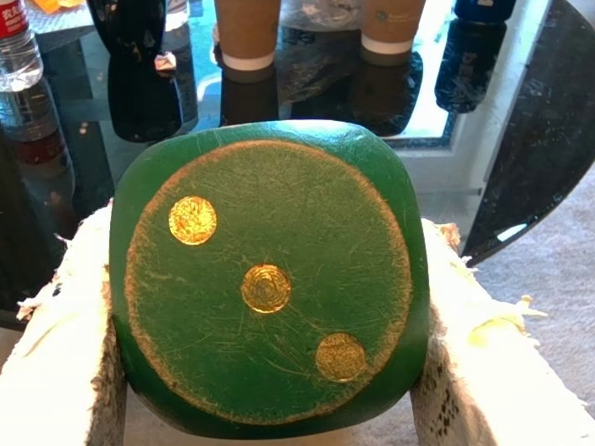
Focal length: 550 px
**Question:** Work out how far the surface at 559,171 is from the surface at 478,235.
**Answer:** Approx. 11.9 cm

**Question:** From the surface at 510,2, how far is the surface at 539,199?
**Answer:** Approx. 31.8 cm

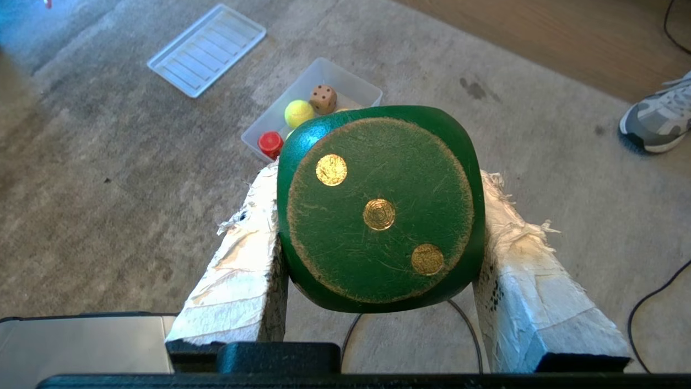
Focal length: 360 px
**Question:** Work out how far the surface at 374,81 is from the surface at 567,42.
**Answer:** Approx. 51.1 cm

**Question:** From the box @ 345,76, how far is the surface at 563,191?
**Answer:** Approx. 52.6 cm

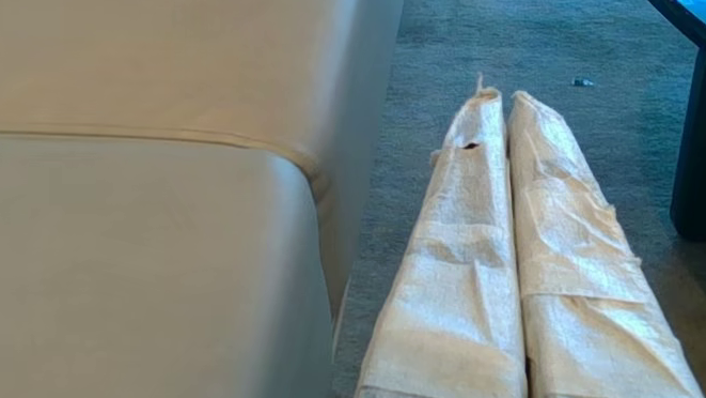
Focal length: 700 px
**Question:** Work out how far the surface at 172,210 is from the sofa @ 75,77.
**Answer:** Approx. 17.2 cm

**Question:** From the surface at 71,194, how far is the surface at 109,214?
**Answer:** Approx. 3.5 cm

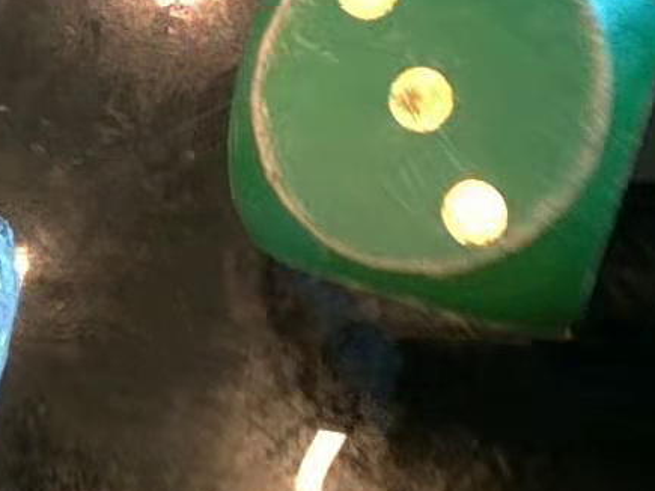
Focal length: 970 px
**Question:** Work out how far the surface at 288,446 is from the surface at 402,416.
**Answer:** Approx. 2.3 cm

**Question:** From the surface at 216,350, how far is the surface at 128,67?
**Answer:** Approx. 5.8 cm

